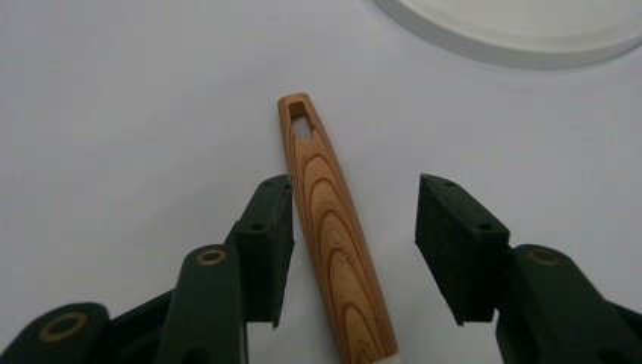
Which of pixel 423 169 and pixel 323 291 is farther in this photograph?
pixel 423 169

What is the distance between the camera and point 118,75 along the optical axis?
0.176m

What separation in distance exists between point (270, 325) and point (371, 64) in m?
0.139

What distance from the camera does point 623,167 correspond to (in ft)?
0.515

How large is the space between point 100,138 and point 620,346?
0.196 metres

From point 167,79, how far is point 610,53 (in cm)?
24.1

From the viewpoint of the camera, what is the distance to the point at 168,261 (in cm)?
14.0

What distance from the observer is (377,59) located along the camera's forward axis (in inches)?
7.09

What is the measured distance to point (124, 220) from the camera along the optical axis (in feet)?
0.480

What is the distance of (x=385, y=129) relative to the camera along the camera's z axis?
164 mm

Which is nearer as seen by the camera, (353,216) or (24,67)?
(353,216)

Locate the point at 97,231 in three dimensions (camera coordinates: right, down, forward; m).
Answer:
(-0.099, 0.022, 0.144)

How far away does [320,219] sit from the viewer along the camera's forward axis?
5.11 inches

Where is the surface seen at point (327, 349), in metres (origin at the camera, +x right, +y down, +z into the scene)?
(0.003, 0.065, 0.127)

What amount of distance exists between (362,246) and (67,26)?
208 millimetres

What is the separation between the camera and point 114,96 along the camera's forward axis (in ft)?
0.560

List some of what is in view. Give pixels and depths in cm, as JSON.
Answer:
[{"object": "handle", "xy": [333, 228], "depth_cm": 12.8}]

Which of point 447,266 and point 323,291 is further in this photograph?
point 323,291
